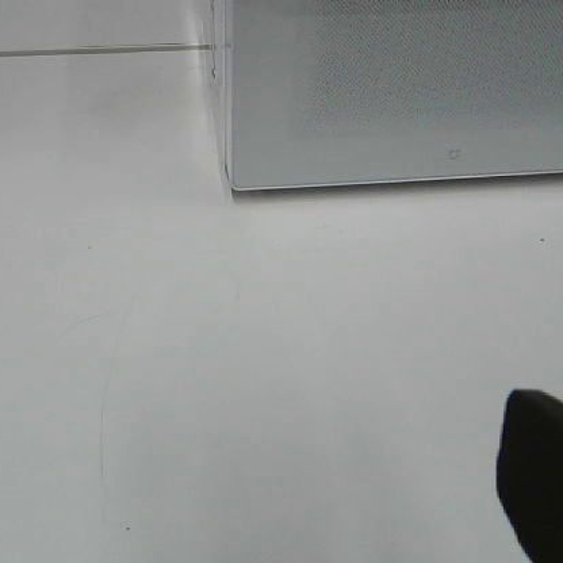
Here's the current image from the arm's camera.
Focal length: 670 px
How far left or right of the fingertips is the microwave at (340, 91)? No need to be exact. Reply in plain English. It's 8 centimetres to the right.
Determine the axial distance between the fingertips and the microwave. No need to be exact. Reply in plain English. Approx. 39 centimetres.
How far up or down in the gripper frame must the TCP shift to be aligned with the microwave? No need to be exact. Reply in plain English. Approximately 4 centimetres up.
